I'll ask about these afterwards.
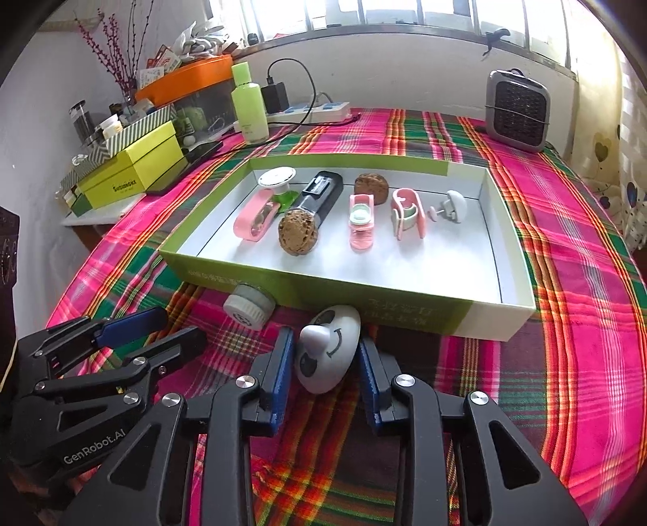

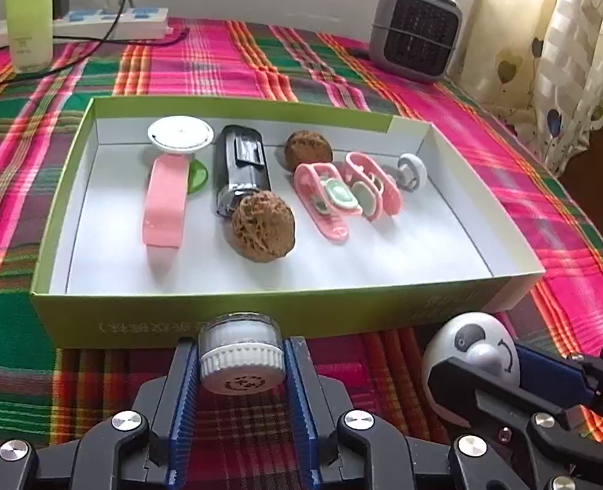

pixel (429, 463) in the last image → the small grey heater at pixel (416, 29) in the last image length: 50 cm
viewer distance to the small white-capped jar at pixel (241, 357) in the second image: 10 cm
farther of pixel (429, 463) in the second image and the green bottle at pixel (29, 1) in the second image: the green bottle at pixel (29, 1) in the second image
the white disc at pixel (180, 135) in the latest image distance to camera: 18 cm
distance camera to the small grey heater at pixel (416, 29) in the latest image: 42 cm
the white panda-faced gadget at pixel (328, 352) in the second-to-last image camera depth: 11 cm
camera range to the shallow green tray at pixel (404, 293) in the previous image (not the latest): 11 cm
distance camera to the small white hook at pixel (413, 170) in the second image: 24 cm
